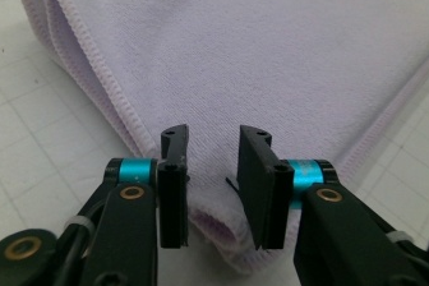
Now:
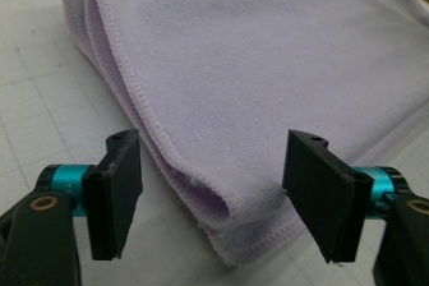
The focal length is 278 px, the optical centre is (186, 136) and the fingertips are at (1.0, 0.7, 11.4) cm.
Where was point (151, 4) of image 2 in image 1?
out of view
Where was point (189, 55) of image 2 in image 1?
[171, 43]
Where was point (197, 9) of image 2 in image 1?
out of view
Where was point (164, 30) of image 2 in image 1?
[141, 19]
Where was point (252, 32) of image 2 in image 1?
[237, 3]
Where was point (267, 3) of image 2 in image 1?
out of view
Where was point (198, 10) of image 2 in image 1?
out of view
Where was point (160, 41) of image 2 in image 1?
[139, 36]
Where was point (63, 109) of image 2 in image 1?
[46, 128]
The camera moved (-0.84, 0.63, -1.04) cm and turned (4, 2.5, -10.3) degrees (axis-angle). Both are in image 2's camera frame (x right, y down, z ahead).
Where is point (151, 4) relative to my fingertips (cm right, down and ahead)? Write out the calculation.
Match in image 1: out of view, so can't triangulate
Depth ~ 17.1 cm
Right of the camera = (x - centre x) * depth / focal length = (151 - 186) * 17.1 / 278 = -2.2 cm
Down from the camera = (y - centre y) * depth / focal length = (4 - 136) * 17.1 / 278 = -8.1 cm
From the fingertips = (right, down, depth) - fingertips = (-2.2, -8.1, 17.1) - (1.0, 0.7, 11.4) = (-3.2, -8.8, 5.7) cm
If I closed now, would that point be between the fingertips? no
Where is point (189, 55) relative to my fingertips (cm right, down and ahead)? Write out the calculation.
Match in image 1: (171, 43)
Lens distortion: small
Corrected for the turn = (171, 43) rotated by (-4, -2.5, 10.3) degrees = (174, 62)
Parallax in x = 174 - 189 = -15 px
Pixels from centre = 174 - 186 = -12 px
Depth = (focal length * move right - pixels from centre * move ahead) / parallax = (278 * (-0.84) - (-12) * (-1.04)) / (-15) = (-233.52 - 12.48) / (-15) = -246 / (-15) = 16.4 cm
Right of the camera = (x - centre x) * depth / focal length = (189 - 186) * 16.4 / 278 = 0.2 cm
Down from the camera = (y - centre y) * depth / focal length = (55 - 136) * 16.4 / 278 = -4.8 cm
From the fingertips = (right, down, depth) - fingertips = (0.2, -4.8, 16.4) - (1.0, 0.7, 11.4) = (-0.8, -5.5, 5.0) cm
If I closed now, would that point be between the fingertips? no
